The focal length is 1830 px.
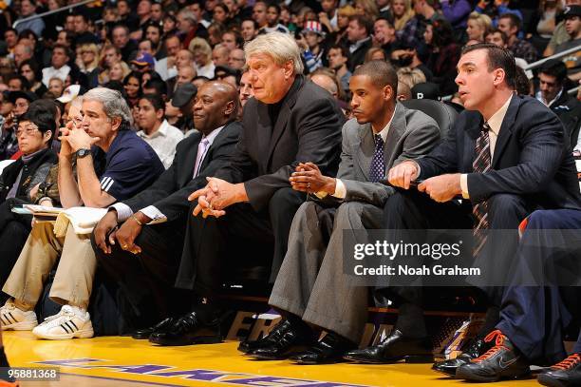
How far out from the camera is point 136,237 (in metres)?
10.7

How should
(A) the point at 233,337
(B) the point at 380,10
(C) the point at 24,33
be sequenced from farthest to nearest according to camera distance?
1. (C) the point at 24,33
2. (B) the point at 380,10
3. (A) the point at 233,337

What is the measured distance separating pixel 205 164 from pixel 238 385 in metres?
3.70

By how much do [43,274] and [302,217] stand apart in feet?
11.2

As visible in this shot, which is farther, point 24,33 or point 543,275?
point 24,33

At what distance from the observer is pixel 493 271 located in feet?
26.7

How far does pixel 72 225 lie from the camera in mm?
11323

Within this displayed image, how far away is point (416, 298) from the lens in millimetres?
8848

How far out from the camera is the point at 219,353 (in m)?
9.87

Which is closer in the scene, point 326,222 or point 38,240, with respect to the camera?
point 326,222

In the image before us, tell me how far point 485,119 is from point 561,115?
20.6ft

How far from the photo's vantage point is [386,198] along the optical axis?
9321mm

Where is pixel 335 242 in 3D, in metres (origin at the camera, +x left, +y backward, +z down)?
(-0.22, -9.03, 0.24)

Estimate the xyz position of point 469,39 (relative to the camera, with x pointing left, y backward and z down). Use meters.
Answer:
(-1.89, -19.38, -1.63)

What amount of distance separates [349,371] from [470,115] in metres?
1.57

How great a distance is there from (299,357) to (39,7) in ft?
78.1

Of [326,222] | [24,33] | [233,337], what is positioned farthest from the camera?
[24,33]

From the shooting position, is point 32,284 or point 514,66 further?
point 32,284

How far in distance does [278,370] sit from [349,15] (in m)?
14.4

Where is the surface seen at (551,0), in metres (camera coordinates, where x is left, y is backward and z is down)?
(-2.98, -20.97, -2.20)

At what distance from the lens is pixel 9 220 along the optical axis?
12.6 metres

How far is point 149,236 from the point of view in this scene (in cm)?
1082

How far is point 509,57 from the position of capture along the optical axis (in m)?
8.90
